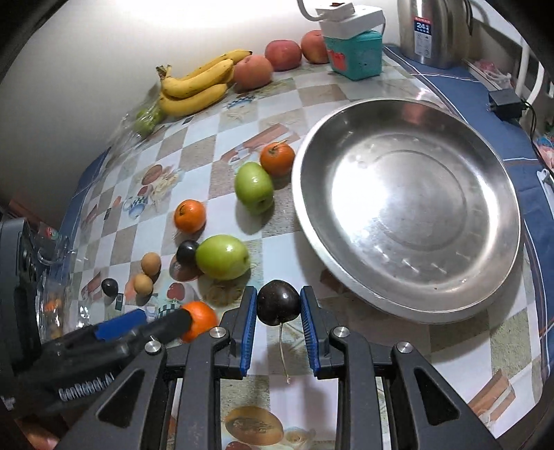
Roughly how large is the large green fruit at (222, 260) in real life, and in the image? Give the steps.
True span: about 3.7 cm
Endpoints: (220, 234), (224, 279)
Apparent span = sqrt((224 - 220)^2 + (279 - 234)^2) = 45 px
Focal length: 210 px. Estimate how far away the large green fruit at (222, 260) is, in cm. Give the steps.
Distance = focal length * true span / apparent span = 210 * 3.7 / 45 = 17.3 cm
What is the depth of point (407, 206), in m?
0.164
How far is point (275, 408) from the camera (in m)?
0.131
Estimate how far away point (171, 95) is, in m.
0.327
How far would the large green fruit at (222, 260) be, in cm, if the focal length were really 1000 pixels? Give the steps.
Distance = focal length * true span / apparent span = 1000 * 3.7 / 45 = 82.2 cm
